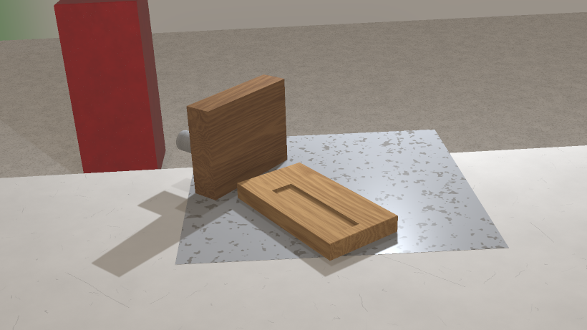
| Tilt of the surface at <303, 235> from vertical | 0° |
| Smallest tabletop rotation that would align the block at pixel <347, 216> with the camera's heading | 35° |
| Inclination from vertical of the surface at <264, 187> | 90° |
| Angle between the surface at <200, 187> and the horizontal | 90° |
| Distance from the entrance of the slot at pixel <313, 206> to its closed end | 0.4 cm |
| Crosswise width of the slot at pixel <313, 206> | 2.8 cm |
